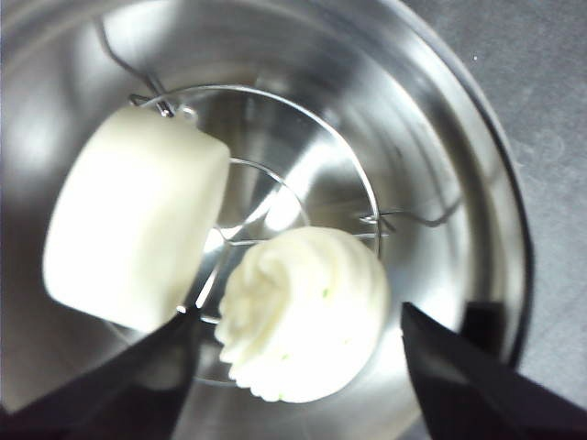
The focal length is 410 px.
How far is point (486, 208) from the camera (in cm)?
18.1
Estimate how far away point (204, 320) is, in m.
0.192
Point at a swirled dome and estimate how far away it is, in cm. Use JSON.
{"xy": [303, 312], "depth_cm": 11.5}
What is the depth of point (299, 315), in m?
0.115
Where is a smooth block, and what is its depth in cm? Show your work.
Location: (133, 225)
Endpoints: (96, 316), (171, 119)
Apparent size = √((171 − 96)² + (316 − 119)²) = 211 px
True size ≈ 5.6 cm
Depth = focal length × true size / apparent size = 410 × 5.6 / 211 = 10.9 cm
